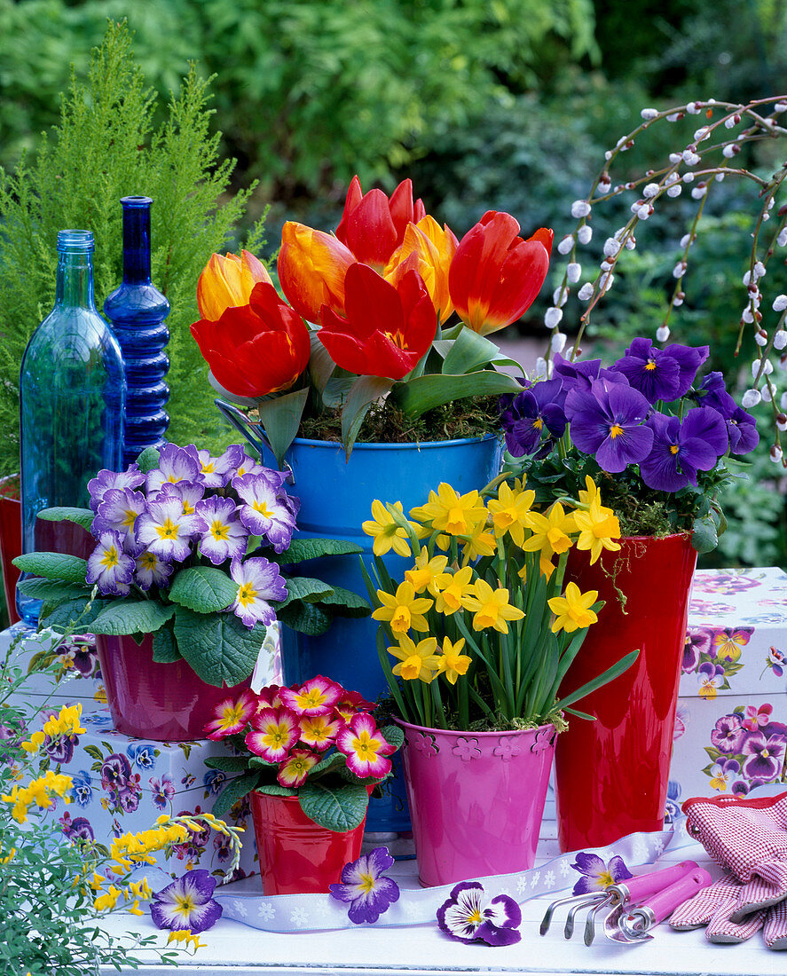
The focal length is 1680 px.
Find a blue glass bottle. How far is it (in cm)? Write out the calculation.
Pixel: (66, 409)
Edge pixels: (35, 625), (87, 231)
Apparent span = √((87 − 35)² + (625 − 231)²) = 397 px
Real span ≈ 30.5 cm
Depth = focal length × real span ÷ apparent span = 1680 × 30.5 ÷ 397 = 129.1 cm
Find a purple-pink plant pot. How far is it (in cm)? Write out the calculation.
Pixel: (476, 799)
Edge pixels: (440, 884), (503, 733)
Apparent span = √((503 − 440)² + (884 − 733)²) = 164 px
Real span ≈ 11.2 cm
Depth = focal length × real span ÷ apparent span = 1680 × 11.2 ÷ 164 = 114.7 cm
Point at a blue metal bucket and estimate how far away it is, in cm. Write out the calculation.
Pixel: (342, 519)
Edge pixels: (366, 827), (378, 446)
Apparent span = √((378 − 366)² + (827 − 446)²) = 381 px
Real span ≈ 27.6 cm
Depth = focal length × real span ÷ apparent span = 1680 × 27.6 ÷ 381 = 121.7 cm
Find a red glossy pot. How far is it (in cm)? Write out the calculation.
Pixel: (628, 704)
Edge pixels: (599, 845), (649, 537)
Apparent span = √((649 − 599)² + (845 − 537)²) = 312 px
Real span ≈ 22.3 cm
Depth = focal length × real span ÷ apparent span = 1680 × 22.3 ÷ 312 = 120.1 cm
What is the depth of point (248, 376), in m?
1.17
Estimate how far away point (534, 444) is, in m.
1.18
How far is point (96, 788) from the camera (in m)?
1.19
